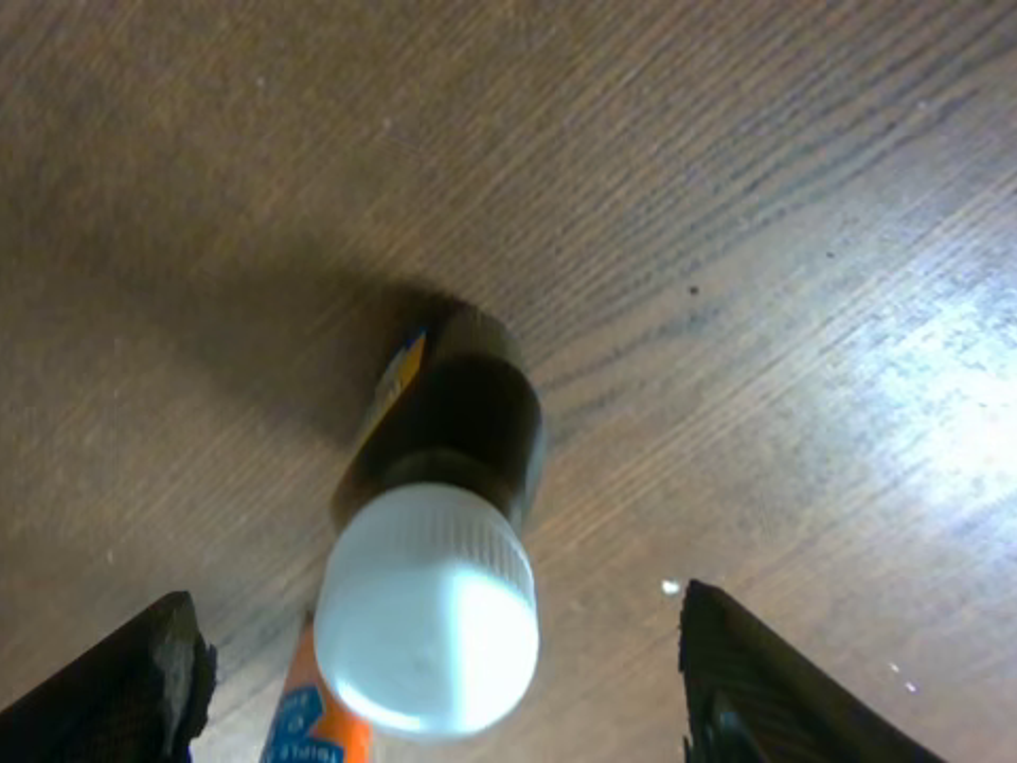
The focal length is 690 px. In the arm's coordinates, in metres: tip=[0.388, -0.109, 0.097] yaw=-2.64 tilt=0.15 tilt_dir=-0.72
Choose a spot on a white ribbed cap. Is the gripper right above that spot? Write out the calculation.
White ribbed cap: at (426, 611)
Spot straight below the gripper: (411, 631)
Offset right in the picture ≈ 0.003 m
Offset up in the picture ≈ 0.009 m
Picture right, in the arm's axes = (cos(yaw), sin(yaw)) = (cos(-2.64), sin(-2.64)) = (-0.877, -0.481)
Picture up, in the arm's axes = (-sin(yaw), cos(yaw)) = (0.481, -0.877)
Move = offset right × picture right + offset up × picture up = 0.003 × (-0.877, -0.481) + 0.009 × (0.481, -0.877) = (0.002, -0.009) m
Goal = tip + move = (0.388, -0.109) + (0.002, -0.009) = (0.390, -0.118) m
Distance to move = √(0.002² + (-0.009)²) = 0.009 m
Lined up (within 0.02 m)? 0.009 < 0.02, so yes
